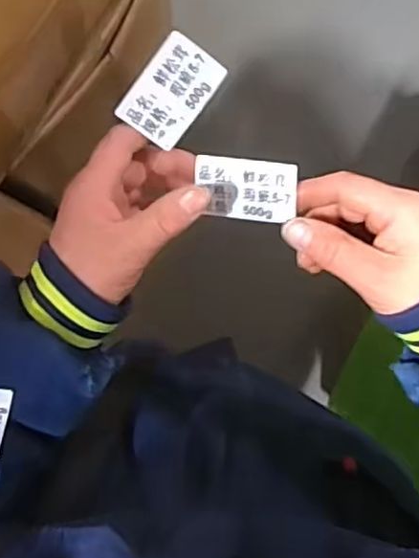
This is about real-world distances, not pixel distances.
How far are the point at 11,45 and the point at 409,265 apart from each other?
1.893 ft

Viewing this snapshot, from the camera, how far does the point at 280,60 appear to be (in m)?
1.41

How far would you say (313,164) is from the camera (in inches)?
54.74

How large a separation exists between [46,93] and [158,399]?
58.9cm

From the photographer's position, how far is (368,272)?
13.39 inches

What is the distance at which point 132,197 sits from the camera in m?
0.41

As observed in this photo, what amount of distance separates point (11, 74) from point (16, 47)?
0.04 metres

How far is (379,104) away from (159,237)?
1204 millimetres

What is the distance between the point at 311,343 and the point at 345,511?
950mm

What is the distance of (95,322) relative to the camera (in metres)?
0.36

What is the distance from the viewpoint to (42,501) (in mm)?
392

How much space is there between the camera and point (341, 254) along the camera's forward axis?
1.123ft

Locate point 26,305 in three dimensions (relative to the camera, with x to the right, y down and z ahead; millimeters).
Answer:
(-98, 13, 353)

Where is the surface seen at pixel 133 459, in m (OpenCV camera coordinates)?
(-0.048, 0.113, 0.428)

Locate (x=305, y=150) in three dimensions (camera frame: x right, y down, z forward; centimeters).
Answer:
(21.4, -28.7, 137.3)

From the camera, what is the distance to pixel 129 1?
0.99 m

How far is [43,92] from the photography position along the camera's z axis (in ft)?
2.98

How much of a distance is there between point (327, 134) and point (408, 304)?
3.628 ft
